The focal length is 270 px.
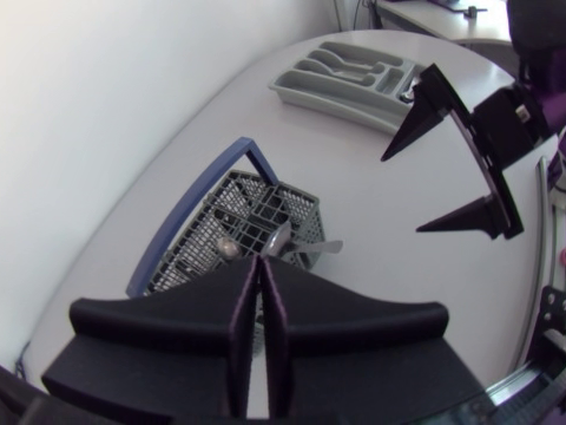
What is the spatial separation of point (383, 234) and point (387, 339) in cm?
38.1

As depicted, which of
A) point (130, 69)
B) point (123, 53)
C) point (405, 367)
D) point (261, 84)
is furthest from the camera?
point (261, 84)

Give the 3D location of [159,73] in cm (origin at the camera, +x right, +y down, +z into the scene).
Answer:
(-31.8, -36.0, 57.6)

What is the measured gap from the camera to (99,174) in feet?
1.78

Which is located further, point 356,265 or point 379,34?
point 379,34

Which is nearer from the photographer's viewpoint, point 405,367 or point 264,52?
point 405,367

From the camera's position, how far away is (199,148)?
2.046 ft

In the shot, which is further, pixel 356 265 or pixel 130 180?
pixel 130 180

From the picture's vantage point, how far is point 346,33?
798 mm

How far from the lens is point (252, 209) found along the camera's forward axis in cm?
33.6

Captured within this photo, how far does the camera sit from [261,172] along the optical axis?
0.33 m

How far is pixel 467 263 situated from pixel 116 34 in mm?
831

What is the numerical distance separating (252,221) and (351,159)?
0.26m

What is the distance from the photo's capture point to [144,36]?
0.49 m

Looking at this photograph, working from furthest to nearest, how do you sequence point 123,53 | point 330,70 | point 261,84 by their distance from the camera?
point 261,84 > point 330,70 > point 123,53

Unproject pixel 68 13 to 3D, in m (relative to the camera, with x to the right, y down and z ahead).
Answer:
(-0.443, -0.414, 0.303)

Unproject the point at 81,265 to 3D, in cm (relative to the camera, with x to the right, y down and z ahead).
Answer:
(-49.6, 14.3, 52.2)

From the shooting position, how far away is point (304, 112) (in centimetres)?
59.6

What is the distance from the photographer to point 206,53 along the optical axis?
0.67 metres

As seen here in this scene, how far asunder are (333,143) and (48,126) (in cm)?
62.0

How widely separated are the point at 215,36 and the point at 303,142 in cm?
46.8

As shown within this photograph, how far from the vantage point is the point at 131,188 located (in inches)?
24.37

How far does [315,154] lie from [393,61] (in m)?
0.37
